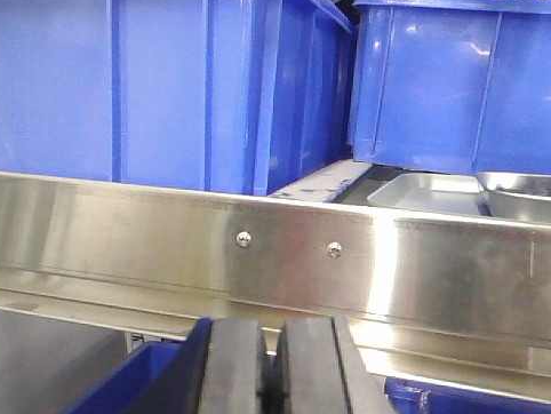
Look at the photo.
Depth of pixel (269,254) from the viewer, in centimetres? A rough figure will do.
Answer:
34 cm
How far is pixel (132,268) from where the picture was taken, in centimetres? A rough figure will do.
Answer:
36 cm
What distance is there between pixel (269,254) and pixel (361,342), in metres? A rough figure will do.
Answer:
0.08 m
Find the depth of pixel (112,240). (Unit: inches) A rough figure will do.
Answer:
14 in
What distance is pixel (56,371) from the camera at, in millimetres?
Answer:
1247 mm
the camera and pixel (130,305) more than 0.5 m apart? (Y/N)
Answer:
N
